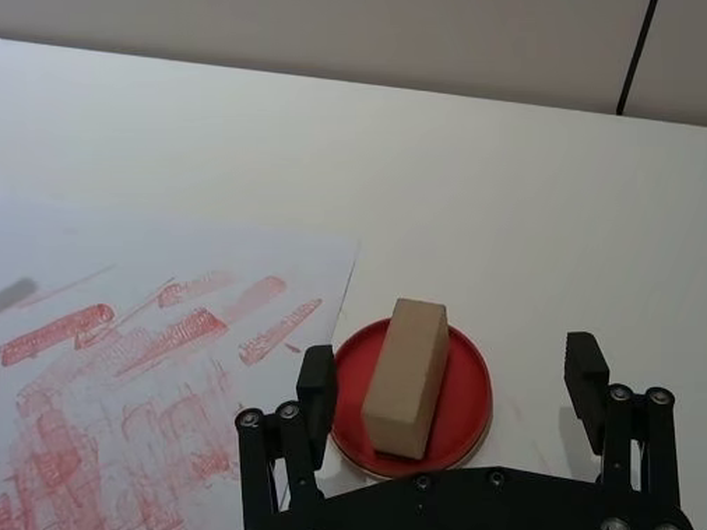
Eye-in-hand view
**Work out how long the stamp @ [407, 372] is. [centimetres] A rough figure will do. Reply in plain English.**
close to 5 centimeters

